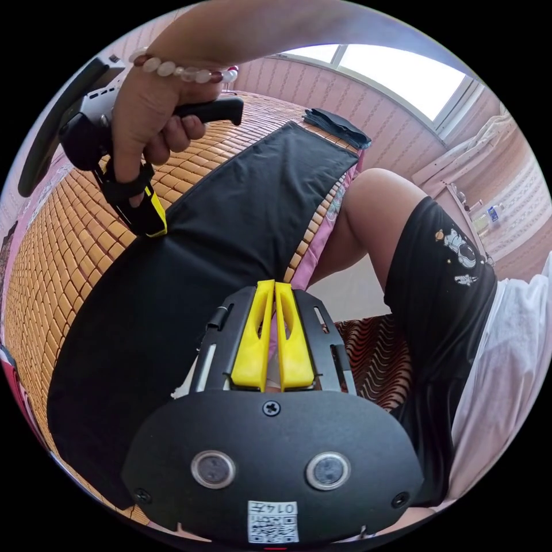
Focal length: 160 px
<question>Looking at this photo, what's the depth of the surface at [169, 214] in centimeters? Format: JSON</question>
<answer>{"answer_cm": 21.2}</answer>
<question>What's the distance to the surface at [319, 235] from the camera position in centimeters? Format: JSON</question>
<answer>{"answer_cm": 30.5}</answer>
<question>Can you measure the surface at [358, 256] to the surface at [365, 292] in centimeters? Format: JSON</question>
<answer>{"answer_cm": 93.6}</answer>
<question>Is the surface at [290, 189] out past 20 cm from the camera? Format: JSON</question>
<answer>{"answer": true}</answer>
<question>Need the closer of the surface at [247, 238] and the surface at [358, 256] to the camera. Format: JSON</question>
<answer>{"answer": "surface at [247, 238]"}</answer>
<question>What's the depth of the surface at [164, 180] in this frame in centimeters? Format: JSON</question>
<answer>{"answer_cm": 24.6}</answer>
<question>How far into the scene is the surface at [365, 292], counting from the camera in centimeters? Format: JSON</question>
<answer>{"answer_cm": 123.1}</answer>
